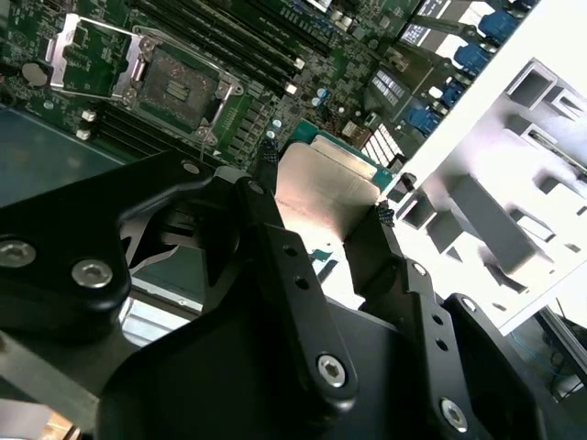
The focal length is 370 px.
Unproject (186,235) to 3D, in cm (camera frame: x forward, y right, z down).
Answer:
(10.5, -3.0, 0.5)

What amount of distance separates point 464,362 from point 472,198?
0.305 metres

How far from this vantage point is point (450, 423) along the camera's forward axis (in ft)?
0.214

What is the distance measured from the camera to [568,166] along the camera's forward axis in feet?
1.253

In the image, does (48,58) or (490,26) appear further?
(48,58)

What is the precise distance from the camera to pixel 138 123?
0.342 m

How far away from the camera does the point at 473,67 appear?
202 millimetres

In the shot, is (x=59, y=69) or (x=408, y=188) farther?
(x=59, y=69)

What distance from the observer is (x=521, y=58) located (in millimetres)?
175

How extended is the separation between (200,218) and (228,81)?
25.4 centimetres

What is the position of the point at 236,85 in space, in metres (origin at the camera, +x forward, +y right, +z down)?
(0.326, -0.050, -0.119)

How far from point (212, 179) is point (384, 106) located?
186mm

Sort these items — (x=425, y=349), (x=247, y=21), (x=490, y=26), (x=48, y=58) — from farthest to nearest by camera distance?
(x=247, y=21), (x=48, y=58), (x=490, y=26), (x=425, y=349)

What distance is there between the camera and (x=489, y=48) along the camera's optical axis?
0.202 meters

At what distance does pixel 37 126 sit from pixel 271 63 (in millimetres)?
225

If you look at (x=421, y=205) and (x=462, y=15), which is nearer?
(x=462, y=15)

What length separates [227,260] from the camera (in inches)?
4.07

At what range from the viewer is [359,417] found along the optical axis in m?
0.064

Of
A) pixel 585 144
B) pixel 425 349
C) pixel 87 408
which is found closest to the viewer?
pixel 87 408

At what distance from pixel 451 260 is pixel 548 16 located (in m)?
0.338

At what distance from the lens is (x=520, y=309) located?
0.504 m

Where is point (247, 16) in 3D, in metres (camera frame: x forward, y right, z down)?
(0.297, -0.037, -0.166)
